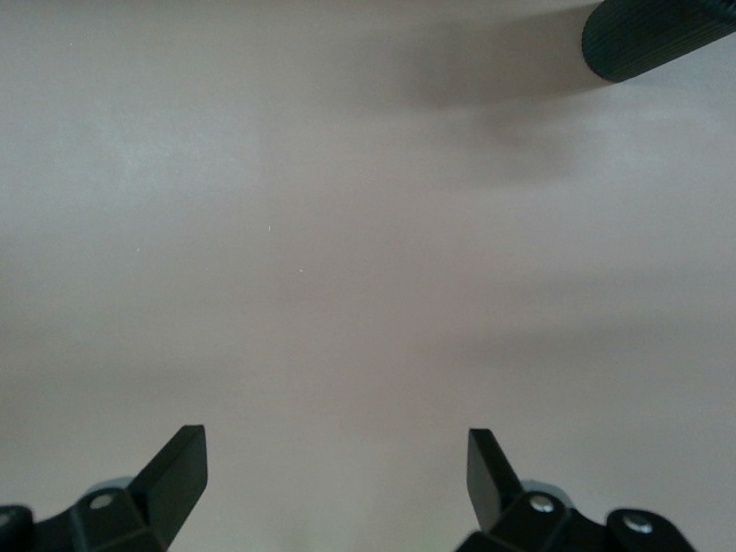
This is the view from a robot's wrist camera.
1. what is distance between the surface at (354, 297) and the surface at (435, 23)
351 mm
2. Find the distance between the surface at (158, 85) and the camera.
540 mm
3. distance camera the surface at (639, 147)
558 mm
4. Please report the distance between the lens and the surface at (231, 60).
536 mm
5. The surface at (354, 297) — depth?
590 mm
